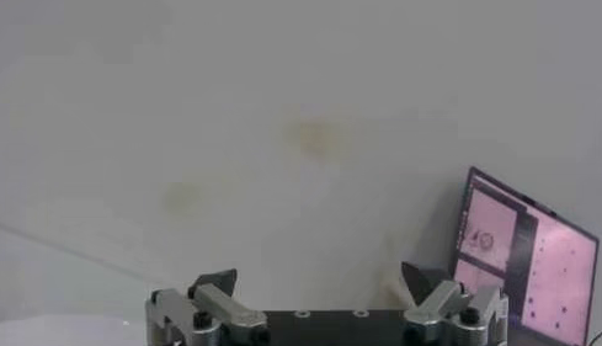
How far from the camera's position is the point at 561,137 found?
806mm

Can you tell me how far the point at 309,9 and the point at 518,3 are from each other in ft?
1.34

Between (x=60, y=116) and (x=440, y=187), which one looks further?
(x=440, y=187)

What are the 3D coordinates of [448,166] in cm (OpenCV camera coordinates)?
(27.6, -1.1, 75.5)

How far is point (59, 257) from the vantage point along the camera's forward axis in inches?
22.73

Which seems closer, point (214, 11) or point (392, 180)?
point (214, 11)

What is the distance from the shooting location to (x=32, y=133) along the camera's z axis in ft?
1.93

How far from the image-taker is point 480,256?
0.70 meters

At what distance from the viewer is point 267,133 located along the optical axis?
0.67m

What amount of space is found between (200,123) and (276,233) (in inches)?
8.65

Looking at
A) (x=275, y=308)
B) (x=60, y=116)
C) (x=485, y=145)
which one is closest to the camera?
(x=60, y=116)

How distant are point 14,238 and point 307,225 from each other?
17.14 inches

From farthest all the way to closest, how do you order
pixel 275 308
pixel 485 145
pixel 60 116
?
1. pixel 485 145
2. pixel 275 308
3. pixel 60 116

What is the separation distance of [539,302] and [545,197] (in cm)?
21.0

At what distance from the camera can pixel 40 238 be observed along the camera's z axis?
592 mm

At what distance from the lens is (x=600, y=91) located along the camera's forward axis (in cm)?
81.7

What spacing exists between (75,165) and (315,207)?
0.38 m

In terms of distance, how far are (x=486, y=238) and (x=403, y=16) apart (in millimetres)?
417

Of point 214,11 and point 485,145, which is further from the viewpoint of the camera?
point 485,145

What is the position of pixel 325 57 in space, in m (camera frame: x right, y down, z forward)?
(0.041, -0.194, 0.685)

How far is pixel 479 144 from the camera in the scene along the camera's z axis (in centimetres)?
76.6

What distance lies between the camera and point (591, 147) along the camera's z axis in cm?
82.4

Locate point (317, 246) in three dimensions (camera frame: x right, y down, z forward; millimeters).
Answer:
(28, 129, 706)
